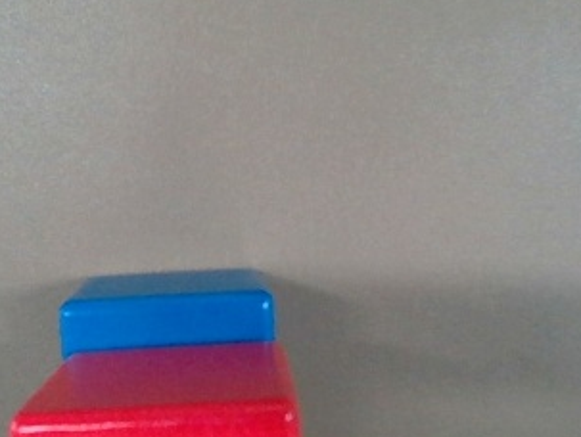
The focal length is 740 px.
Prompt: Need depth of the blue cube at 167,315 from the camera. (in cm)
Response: 17.2 cm

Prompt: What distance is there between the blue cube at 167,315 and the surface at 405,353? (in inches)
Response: 3.3 in

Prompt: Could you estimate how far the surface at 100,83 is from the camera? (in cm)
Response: 21.2 cm

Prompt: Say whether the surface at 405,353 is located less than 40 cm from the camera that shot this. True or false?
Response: True

